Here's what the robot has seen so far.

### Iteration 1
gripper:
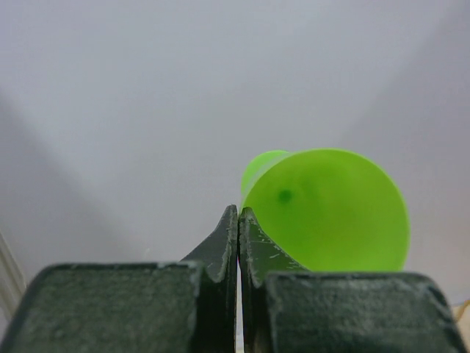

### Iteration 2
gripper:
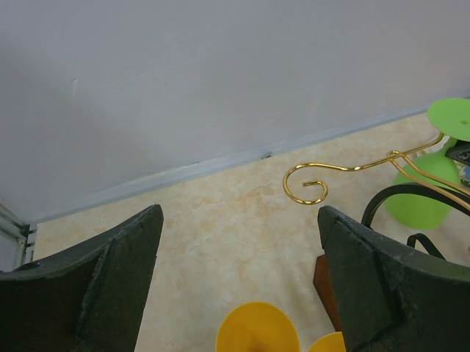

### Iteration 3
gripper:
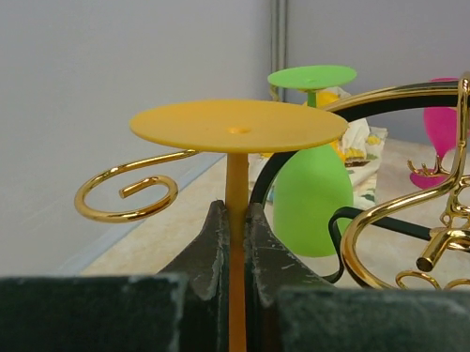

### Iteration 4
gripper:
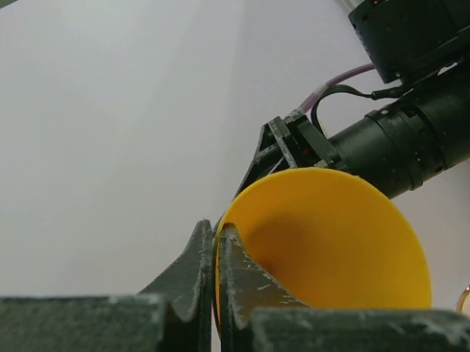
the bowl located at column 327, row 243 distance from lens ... 0.183 m
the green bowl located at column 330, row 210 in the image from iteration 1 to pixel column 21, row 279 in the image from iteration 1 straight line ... 0.635 m
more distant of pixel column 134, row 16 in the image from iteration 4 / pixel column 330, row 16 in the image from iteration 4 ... pixel column 330, row 16 in the image from iteration 4
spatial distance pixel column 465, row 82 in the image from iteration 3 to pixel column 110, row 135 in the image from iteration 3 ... 0.445 m
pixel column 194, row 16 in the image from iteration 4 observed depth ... 0.736 m
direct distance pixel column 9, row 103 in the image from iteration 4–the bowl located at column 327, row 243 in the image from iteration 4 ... 0.608 m
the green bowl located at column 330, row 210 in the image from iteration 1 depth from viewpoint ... 0.176 m
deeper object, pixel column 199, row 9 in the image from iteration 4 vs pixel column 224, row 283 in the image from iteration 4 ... pixel column 199, row 9 in the image from iteration 4
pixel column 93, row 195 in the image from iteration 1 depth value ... 0.523 m
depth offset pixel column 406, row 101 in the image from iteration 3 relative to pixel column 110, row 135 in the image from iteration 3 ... -0.328 m
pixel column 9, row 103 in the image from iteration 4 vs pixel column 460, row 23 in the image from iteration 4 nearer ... pixel column 460, row 23 in the image from iteration 4
